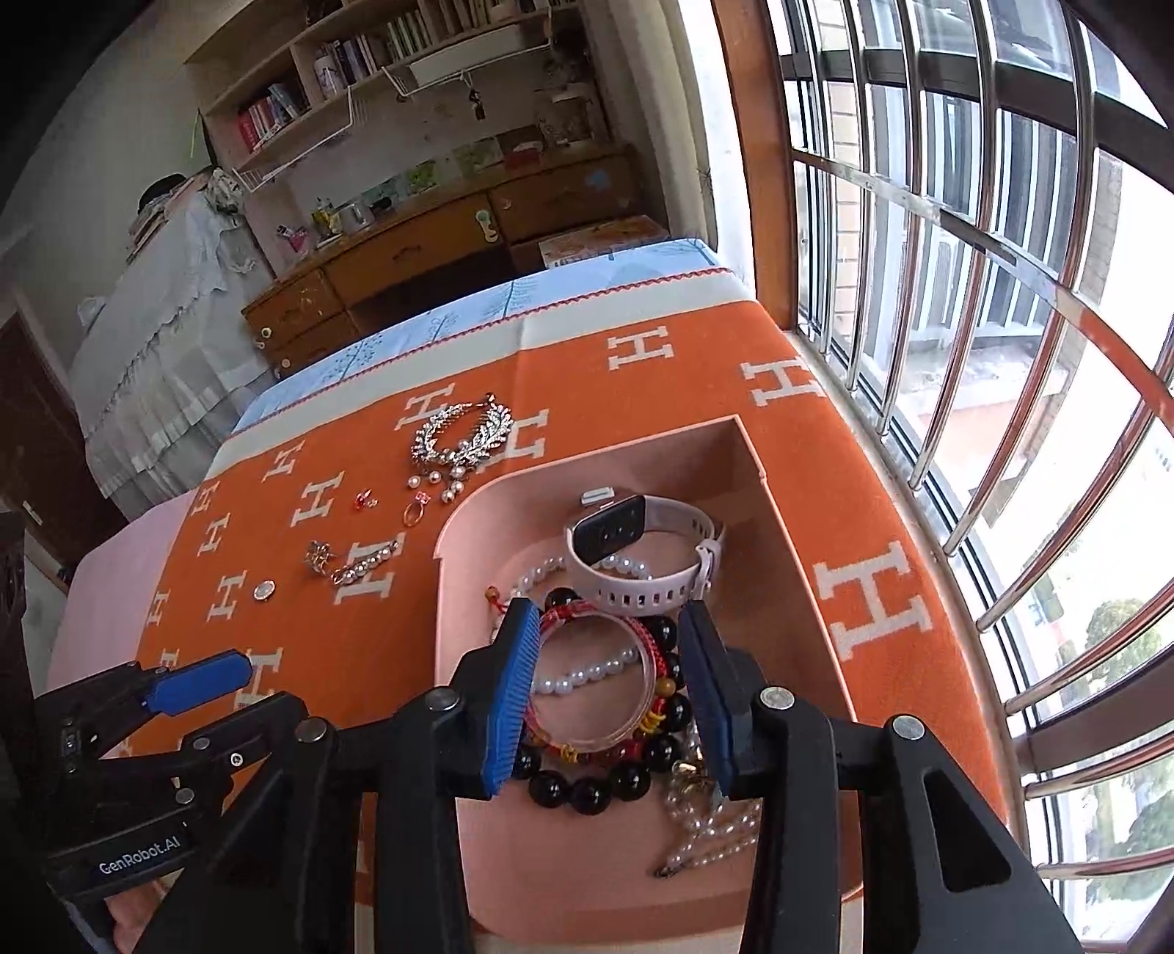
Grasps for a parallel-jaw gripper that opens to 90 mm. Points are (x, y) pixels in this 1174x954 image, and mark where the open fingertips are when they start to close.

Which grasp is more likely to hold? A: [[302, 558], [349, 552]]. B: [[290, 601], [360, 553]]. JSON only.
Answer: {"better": "A", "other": "misses"}

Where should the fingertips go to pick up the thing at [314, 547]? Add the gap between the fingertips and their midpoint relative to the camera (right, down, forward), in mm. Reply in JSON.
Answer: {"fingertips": [[291, 578], [360, 535]], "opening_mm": 66, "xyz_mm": [-188, 35, 253]}

